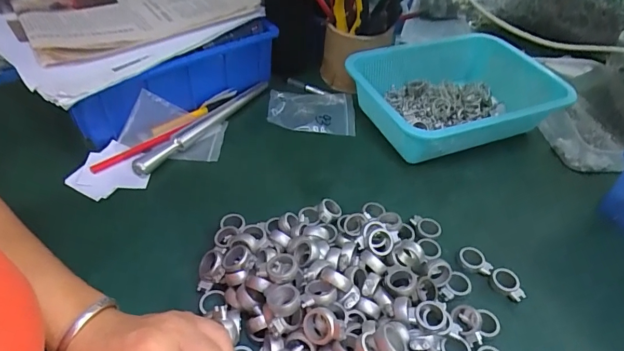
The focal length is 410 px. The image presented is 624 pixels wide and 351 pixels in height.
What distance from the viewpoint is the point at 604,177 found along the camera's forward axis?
511 millimetres

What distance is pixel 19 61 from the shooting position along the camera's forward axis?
0.477 m

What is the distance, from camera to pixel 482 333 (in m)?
0.351

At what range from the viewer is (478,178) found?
1.658ft

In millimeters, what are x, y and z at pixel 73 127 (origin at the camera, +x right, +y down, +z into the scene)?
(-306, -61, 523)

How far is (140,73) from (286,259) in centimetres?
31.9

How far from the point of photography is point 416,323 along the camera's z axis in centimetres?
34.5

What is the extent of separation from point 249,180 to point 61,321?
25.2 centimetres

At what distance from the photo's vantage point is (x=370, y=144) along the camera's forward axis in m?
0.547

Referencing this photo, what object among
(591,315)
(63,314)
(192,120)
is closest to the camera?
(63,314)

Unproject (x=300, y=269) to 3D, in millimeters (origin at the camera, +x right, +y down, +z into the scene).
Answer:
(-10, 83, 360)

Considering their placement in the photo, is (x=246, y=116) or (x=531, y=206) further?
(x=246, y=116)

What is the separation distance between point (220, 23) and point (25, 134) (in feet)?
0.967

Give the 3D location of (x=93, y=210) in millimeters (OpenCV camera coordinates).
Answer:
(-249, 39, 465)

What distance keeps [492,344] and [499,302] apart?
49mm

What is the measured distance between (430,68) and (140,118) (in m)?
0.435

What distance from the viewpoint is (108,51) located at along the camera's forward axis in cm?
51.4

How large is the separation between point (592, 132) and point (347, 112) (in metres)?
0.338

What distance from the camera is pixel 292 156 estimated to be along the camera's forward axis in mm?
534

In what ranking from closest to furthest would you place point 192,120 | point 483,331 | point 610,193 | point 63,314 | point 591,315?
point 63,314 → point 483,331 → point 591,315 → point 610,193 → point 192,120

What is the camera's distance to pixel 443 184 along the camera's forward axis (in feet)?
1.625

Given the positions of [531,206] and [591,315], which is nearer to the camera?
[591,315]

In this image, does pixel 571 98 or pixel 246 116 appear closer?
pixel 571 98
